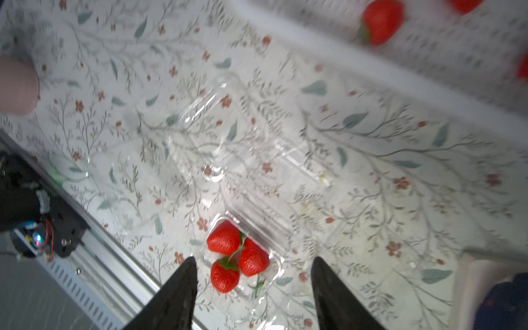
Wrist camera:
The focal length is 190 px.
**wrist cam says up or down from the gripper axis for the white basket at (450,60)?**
up

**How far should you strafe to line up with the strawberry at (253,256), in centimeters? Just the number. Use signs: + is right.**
-0.3

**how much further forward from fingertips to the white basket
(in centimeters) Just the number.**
17.6

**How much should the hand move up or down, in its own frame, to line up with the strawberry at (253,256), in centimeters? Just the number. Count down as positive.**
10.6

